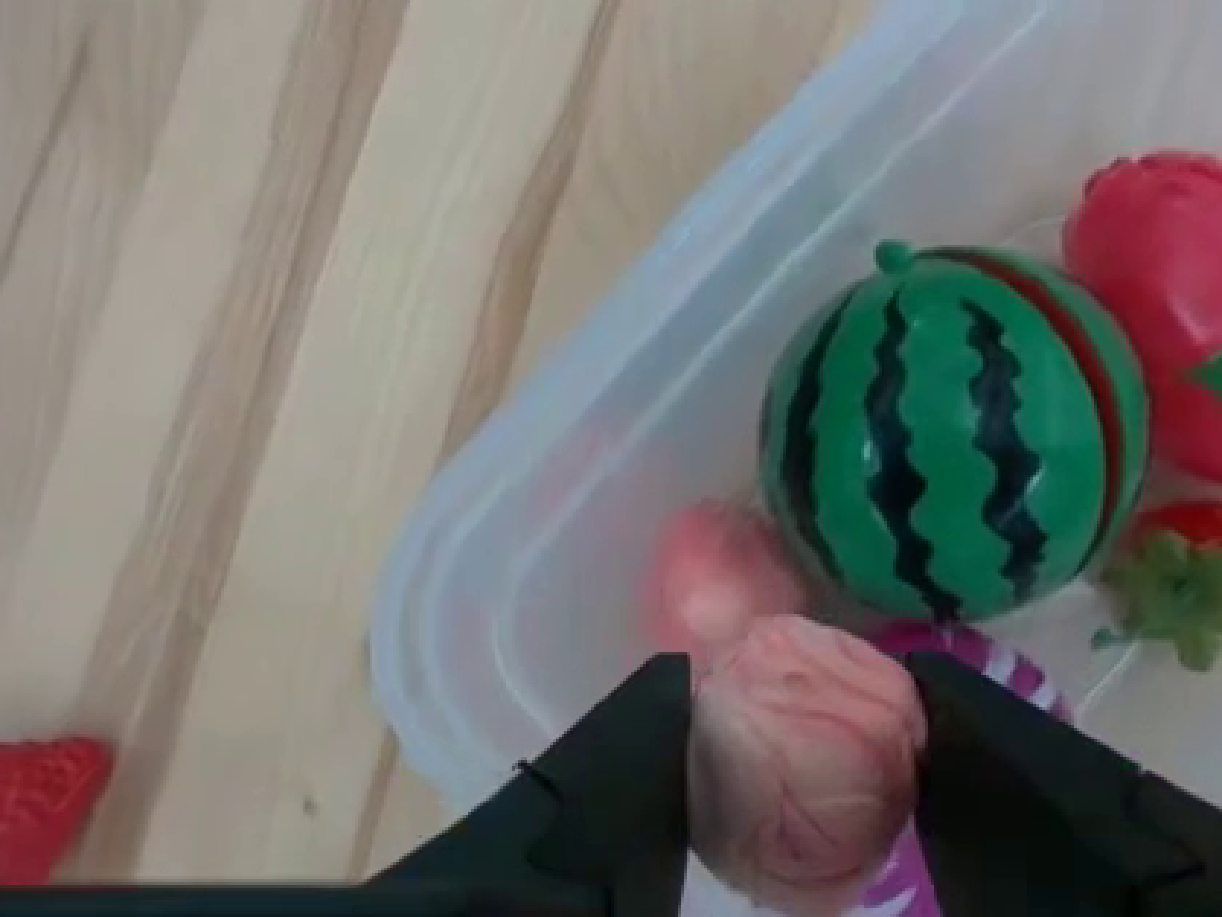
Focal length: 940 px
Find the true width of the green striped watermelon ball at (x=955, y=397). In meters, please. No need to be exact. about 0.06 m
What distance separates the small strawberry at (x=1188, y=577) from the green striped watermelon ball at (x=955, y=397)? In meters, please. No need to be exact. about 0.07 m
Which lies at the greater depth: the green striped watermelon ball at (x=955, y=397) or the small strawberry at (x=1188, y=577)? the small strawberry
